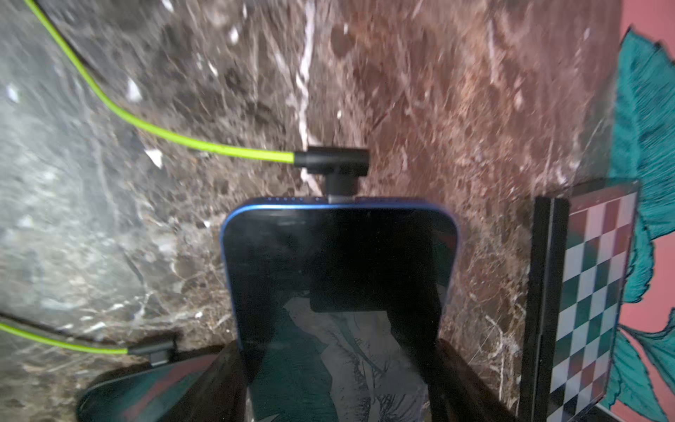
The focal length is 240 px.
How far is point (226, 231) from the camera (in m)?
0.064
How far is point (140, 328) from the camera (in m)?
0.127
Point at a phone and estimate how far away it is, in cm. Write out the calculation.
Pixel: (338, 273)
Opposite edges: (233, 309), (442, 309)
Size in the image = 442 - 233 = 209 px
Physical size ≈ 6.5 cm
Distance from the camera = focal length × physical size / size in the image = 240 × 6.5 / 209 = 7.5 cm
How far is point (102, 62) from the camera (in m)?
0.105
